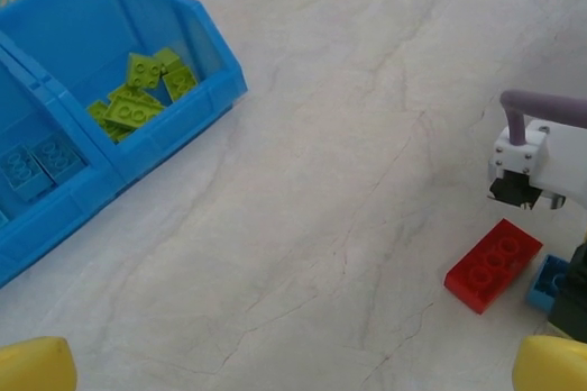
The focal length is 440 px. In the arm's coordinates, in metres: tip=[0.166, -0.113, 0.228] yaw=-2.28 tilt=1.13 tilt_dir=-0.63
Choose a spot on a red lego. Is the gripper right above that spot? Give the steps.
Red lego: pixel (493, 265)
Going straight down, the gripper lands: below the image
Offset right in the image: about 0.111 m
Offset up in the image: about 0.121 m
Image right, in the arm's axes = (cos(yaw), sin(yaw)) = (cos(-2.28), sin(-2.28)) = (-0.651, -0.759)
Image up, in the arm's axes = (-sin(yaw), cos(yaw)) = (0.759, -0.651)
Move = offset right * image right + offset up * image up = 0.111 * (-0.651, -0.759) + 0.121 * (0.759, -0.651) = (0.020, -0.163) m
Target = tip + move = (0.166, -0.113) + (0.020, -0.163) = (0.186, -0.276) m
Length of the move = sqrt(0.020^2 + (-0.163)^2) = 0.164 m
Lined up (within 0.02 m)? 0.164 >= 0.02, so no
